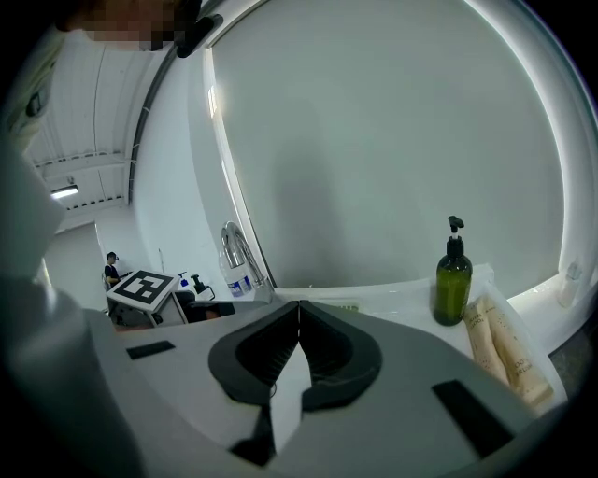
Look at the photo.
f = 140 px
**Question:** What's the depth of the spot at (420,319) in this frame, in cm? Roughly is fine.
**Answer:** 19 cm.

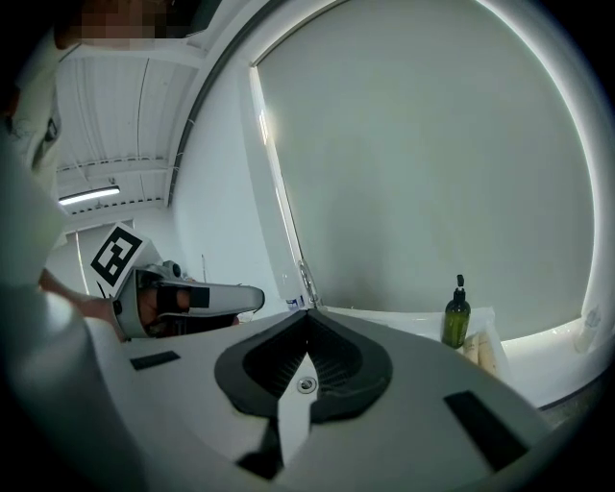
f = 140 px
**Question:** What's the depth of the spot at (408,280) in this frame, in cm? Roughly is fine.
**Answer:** 50 cm.

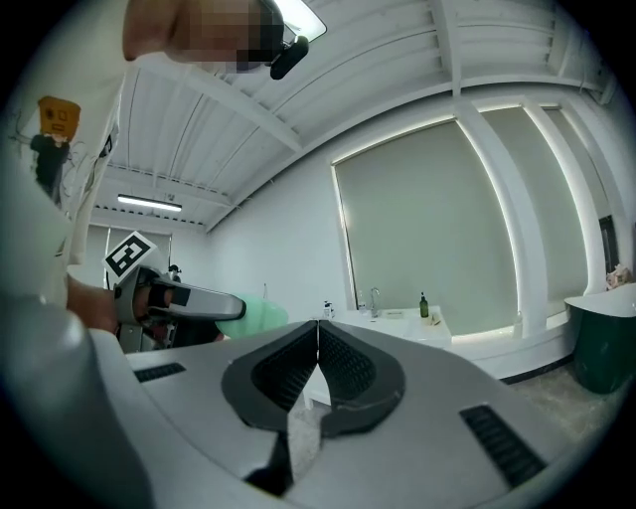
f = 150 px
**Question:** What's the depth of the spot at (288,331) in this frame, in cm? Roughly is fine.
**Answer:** 9 cm.

